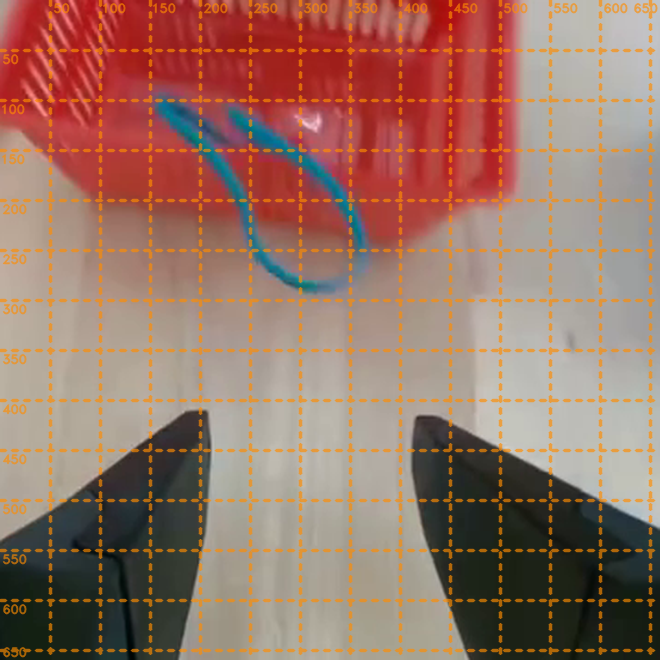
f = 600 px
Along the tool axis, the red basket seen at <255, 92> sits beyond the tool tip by 6.0 inches.
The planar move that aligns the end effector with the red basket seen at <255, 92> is 0.5 inches to the left and 2.4 inches up.
